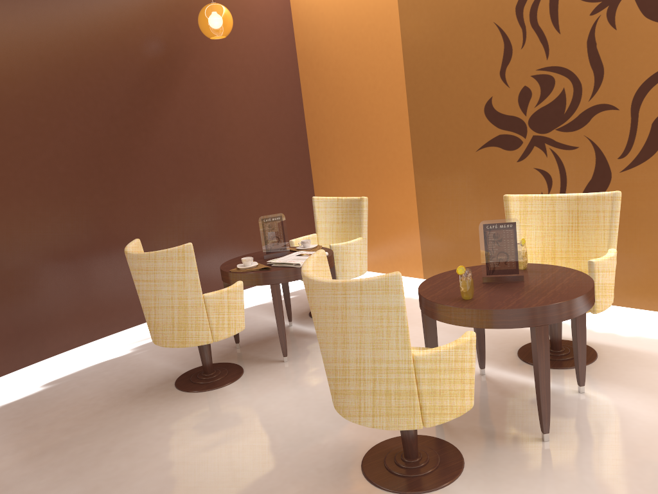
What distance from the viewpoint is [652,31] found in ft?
11.7

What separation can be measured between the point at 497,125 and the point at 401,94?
3.47ft

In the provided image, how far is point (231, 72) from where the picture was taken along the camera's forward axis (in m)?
5.69

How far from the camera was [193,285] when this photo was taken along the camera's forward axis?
11.5 feet

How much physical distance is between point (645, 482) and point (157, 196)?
4.31 metres

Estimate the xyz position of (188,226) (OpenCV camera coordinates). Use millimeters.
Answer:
(-1346, -194, 5462)

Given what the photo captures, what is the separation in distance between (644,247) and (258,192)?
143 inches

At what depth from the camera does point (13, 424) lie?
362 cm

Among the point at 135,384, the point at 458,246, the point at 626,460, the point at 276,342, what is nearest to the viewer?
the point at 626,460

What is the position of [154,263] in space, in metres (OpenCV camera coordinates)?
(-1.06, 0.10, 3.46)

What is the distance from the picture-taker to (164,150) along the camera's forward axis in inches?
207

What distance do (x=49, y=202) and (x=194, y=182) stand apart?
4.49 feet

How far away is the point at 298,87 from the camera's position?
6249 millimetres

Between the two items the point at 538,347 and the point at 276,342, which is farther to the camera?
the point at 276,342

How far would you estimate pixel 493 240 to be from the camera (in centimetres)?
298

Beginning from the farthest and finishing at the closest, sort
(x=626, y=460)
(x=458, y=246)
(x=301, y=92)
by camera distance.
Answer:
1. (x=301, y=92)
2. (x=458, y=246)
3. (x=626, y=460)

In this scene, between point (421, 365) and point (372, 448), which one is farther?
point (372, 448)

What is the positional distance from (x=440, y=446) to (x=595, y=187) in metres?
2.32

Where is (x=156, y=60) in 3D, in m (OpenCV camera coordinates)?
(-1.56, -1.68, 5.15)

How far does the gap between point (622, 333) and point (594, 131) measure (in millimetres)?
1400

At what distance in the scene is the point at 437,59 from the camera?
190 inches

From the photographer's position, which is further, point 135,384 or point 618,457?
point 135,384

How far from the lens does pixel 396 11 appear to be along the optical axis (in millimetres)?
5059
